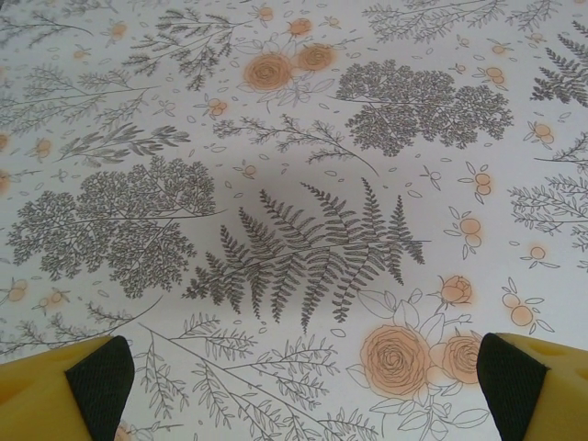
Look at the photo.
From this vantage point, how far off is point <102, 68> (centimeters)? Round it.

32 centimeters.

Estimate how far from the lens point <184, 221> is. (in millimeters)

254 millimeters.

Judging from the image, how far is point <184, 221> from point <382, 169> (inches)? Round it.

6 inches.

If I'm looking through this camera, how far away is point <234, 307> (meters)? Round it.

0.23 meters.

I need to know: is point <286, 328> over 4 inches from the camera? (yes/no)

Yes.

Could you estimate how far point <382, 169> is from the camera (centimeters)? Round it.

26 centimeters.

